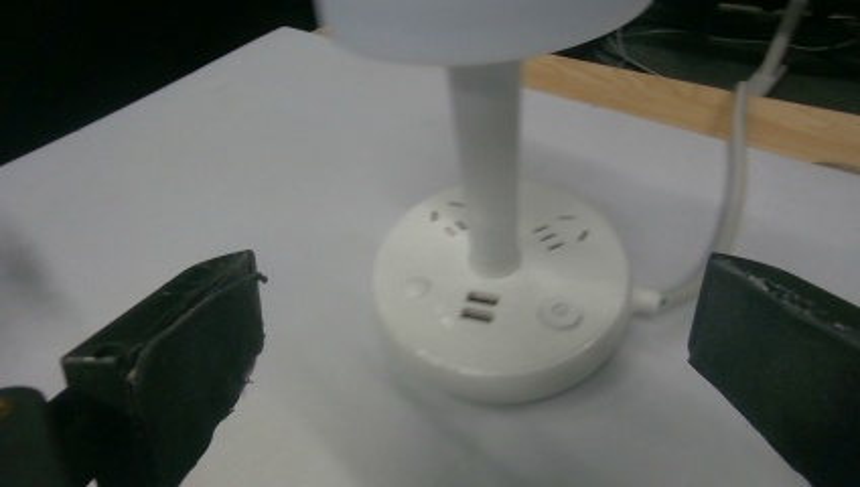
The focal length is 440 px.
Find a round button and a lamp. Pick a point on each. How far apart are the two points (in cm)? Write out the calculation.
Round button: pixel (560, 313), depth: about 17.6 cm
Lamp: pixel (504, 268), depth: about 19.0 cm
Offset in the image plane: about 2.6 cm
Depth offset = 19.0 - 17.6 = 1.4 cm
Total distance = sqrt(offset in the image plane^2 + depth offset^2) = sqrt(2.6^2 + 1.4^2) = 3.0 cm
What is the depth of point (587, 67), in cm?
39.8
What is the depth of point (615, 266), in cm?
18.9
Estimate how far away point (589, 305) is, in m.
0.177
